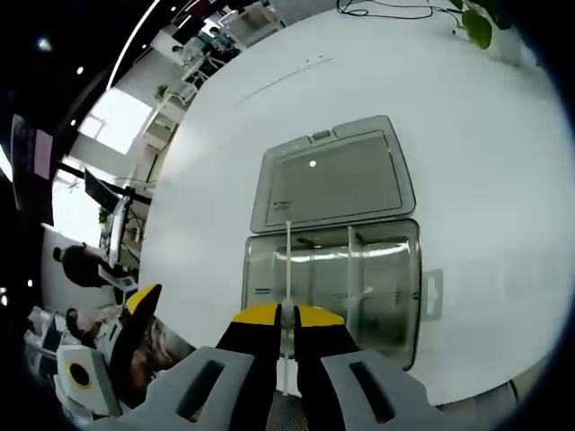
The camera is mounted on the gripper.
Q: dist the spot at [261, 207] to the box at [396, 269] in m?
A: around 0.154 m
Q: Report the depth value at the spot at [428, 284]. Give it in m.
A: around 0.096 m
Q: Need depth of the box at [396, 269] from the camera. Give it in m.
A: around 0.146 m
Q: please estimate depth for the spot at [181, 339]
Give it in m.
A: around 0.694 m
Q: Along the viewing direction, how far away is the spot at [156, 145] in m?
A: around 3.477 m
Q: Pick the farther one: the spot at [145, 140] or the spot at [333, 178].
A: the spot at [145, 140]
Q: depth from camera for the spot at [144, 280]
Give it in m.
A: around 0.475 m
